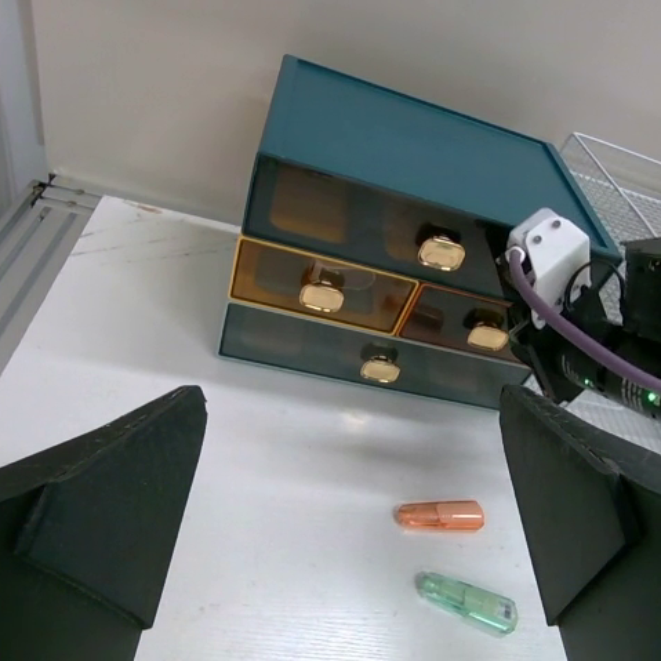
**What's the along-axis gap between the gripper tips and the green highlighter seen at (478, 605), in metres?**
approx. 0.025 metres

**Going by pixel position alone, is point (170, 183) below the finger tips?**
no

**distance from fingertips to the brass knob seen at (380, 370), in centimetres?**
approx. 40.0 centimetres

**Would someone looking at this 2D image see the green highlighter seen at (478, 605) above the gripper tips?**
no

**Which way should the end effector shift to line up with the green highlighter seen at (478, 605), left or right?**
right

